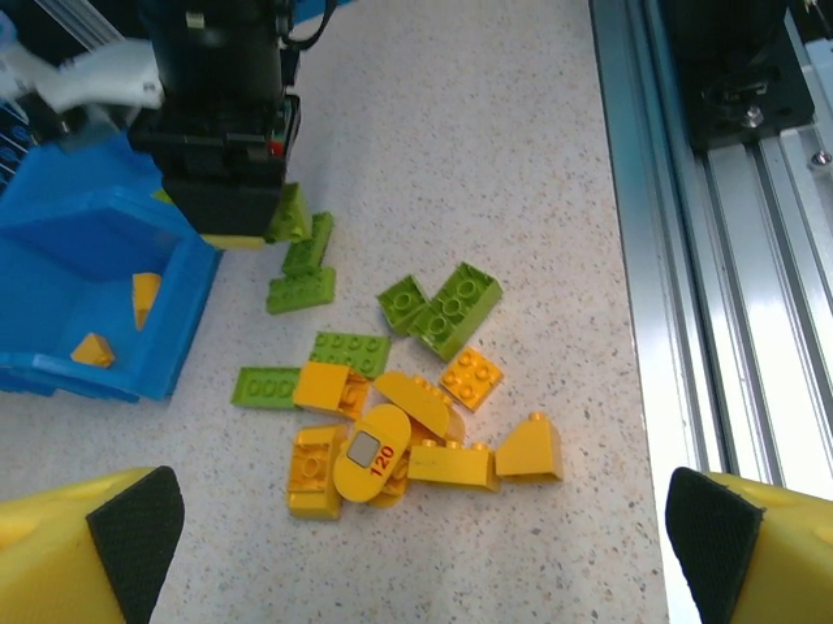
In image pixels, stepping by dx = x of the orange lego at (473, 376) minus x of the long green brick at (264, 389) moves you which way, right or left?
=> right
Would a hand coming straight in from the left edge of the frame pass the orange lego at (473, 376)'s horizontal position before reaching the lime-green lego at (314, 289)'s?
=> no
